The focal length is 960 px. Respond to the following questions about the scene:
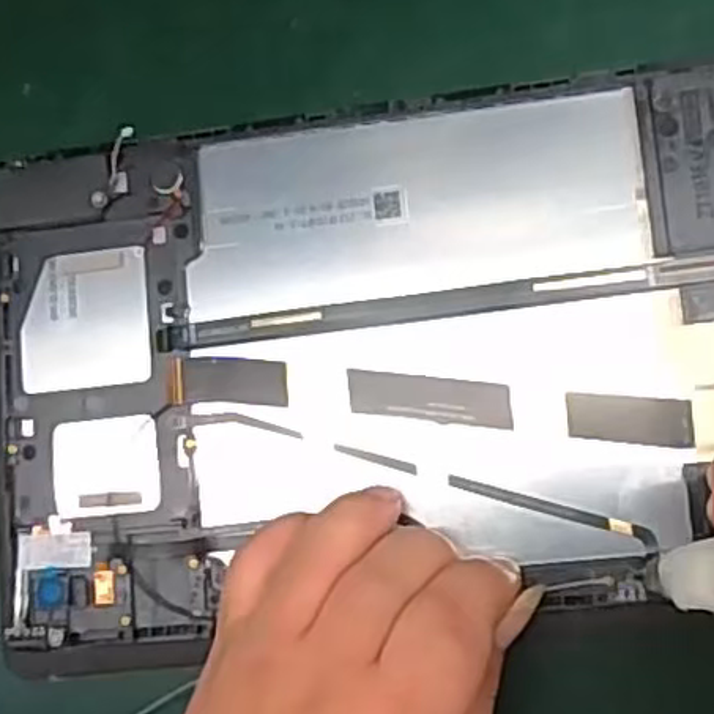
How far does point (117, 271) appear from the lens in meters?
0.293

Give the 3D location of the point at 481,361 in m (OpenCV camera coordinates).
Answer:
(0.036, 0.001, 0.270)

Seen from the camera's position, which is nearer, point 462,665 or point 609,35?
point 462,665

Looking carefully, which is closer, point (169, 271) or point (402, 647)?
point (402, 647)

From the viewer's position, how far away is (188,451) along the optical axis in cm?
28.2

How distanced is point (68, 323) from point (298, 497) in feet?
0.292

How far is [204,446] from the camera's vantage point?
0.926 ft

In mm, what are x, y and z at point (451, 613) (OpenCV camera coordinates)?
(23, 61, 227)

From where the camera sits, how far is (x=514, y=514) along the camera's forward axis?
0.266 meters

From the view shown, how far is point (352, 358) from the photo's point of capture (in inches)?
10.88

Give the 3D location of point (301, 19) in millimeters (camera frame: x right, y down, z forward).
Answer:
(-18, -112, 320)

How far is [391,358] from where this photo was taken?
10.75 inches

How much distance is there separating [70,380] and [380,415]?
9.6cm

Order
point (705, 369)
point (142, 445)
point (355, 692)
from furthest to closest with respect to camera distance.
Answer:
point (142, 445), point (705, 369), point (355, 692)

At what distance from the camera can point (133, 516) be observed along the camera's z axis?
11.16 inches

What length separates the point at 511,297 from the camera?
26.7 cm

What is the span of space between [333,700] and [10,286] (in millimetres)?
161

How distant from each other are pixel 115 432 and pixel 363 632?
0.104m

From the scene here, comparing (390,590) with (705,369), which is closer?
(390,590)

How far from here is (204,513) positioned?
28.0 centimetres

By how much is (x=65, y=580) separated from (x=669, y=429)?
0.585 ft

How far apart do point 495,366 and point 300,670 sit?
9.8 cm

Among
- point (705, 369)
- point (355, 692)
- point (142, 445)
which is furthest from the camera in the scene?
point (142, 445)
